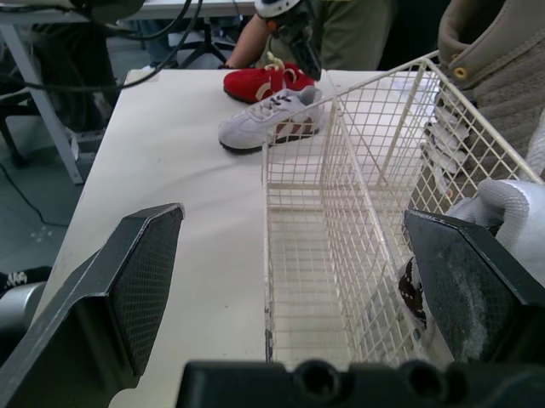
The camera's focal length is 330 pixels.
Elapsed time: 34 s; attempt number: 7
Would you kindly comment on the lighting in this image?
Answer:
The tabletop is fairly bright, while the background under the tables is dim.
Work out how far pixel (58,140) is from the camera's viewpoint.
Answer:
53.9in
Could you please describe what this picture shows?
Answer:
A gripper's two dark jaws are over a white table holding a wire basket and several shoes, with someone seated in the background.
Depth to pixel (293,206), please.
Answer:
14.3in
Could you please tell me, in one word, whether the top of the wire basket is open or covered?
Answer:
Open
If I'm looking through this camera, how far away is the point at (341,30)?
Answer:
31.3in
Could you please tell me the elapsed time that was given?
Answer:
34 seconds
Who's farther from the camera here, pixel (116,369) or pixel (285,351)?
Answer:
Pixel (285,351)
